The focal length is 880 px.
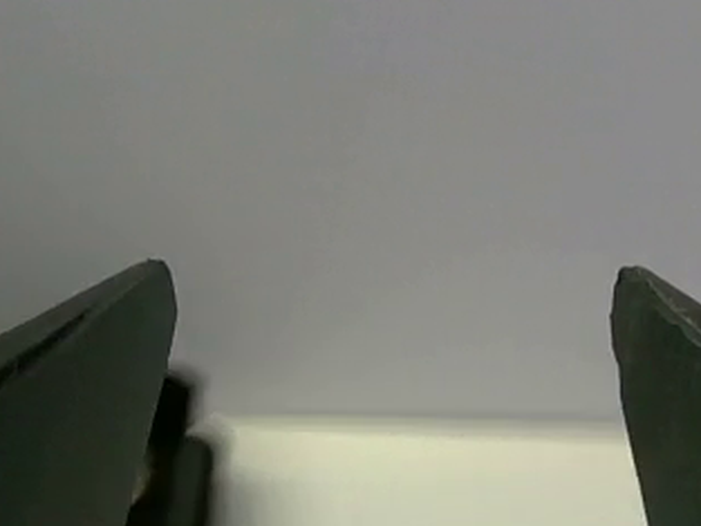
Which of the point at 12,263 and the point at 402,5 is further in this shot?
the point at 12,263

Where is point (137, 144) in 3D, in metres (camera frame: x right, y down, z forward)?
(-0.117, -0.066, 0.492)

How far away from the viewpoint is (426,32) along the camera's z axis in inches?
17.89

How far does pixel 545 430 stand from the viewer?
659 millimetres

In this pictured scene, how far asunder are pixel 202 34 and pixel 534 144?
0.643ft

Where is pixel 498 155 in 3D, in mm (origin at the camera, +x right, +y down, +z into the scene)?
(86, -63, 506)

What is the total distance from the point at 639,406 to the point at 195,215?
1.383 ft

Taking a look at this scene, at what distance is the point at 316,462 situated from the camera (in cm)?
61.6

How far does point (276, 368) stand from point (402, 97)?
22.0 cm

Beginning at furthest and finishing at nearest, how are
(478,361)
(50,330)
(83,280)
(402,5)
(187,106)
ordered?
(478,361), (83,280), (187,106), (402,5), (50,330)

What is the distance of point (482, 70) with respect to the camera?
47.0 centimetres

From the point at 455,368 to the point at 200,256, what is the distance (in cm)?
19.5

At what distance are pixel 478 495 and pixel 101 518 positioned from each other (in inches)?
20.18

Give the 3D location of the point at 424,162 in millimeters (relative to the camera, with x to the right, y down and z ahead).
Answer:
(43, -59, 508)

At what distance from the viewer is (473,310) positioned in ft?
1.914

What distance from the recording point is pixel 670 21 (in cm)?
45.5

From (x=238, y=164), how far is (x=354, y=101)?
0.252 ft

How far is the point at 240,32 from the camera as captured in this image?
1.480ft

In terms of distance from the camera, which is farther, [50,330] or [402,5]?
[402,5]

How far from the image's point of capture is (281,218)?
0.529 m

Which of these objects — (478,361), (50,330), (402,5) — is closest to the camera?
(50,330)

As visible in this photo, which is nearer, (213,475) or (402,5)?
(402,5)

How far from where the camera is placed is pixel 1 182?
50.4cm
